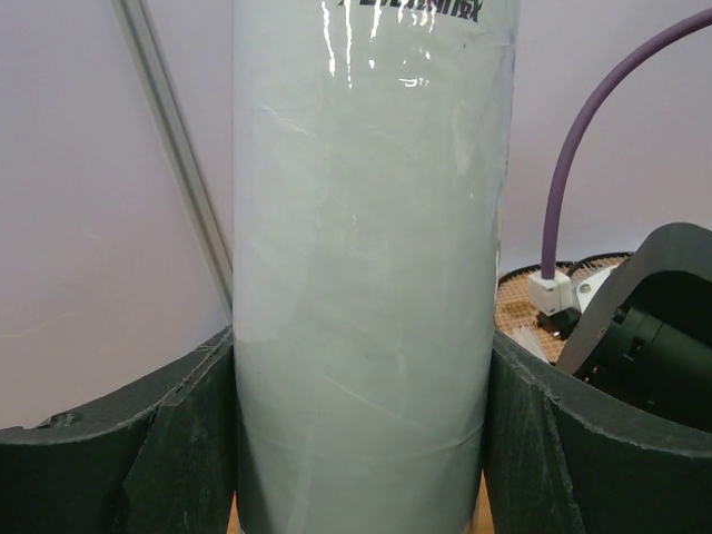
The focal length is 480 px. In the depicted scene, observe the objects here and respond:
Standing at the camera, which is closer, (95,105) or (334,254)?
(334,254)

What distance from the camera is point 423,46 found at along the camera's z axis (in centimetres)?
8.1

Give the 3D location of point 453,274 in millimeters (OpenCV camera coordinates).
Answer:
(18, 1, 91)

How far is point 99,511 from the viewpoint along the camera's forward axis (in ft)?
0.200

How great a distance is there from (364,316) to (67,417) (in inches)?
2.04

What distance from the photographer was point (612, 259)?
0.647 m

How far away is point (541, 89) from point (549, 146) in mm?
74

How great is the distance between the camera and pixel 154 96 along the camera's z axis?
61.7 cm

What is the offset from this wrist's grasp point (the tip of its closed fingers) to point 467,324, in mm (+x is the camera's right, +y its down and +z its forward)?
(20, -8, -54)

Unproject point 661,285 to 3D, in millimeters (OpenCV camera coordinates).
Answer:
(85, 5, 130)

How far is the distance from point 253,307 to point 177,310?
0.549 meters

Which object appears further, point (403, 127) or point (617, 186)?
point (617, 186)

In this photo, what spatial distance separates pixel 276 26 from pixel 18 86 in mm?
446

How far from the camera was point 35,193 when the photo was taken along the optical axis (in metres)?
0.418

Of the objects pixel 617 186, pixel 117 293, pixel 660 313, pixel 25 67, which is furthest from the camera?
pixel 617 186

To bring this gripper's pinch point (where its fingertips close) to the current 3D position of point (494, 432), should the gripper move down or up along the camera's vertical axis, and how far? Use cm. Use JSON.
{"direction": "down", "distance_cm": 2.2}

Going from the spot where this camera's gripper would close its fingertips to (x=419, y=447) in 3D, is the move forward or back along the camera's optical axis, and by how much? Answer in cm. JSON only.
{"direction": "back", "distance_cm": 5.5}

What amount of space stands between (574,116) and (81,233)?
585 millimetres

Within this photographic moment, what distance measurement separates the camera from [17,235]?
1.296ft

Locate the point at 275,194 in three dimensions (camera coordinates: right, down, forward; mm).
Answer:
(-15, -13, 89)

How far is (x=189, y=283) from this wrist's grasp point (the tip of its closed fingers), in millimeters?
542

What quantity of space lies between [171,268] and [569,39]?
0.562 meters

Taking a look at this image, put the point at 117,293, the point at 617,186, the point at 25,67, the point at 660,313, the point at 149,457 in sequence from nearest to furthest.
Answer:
1. the point at 149,457
2. the point at 660,313
3. the point at 25,67
4. the point at 117,293
5. the point at 617,186

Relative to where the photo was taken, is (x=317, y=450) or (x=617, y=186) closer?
(x=317, y=450)

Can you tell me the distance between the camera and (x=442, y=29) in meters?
0.082

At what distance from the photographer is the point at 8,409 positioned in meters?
0.363

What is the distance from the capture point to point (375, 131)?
8.3 centimetres
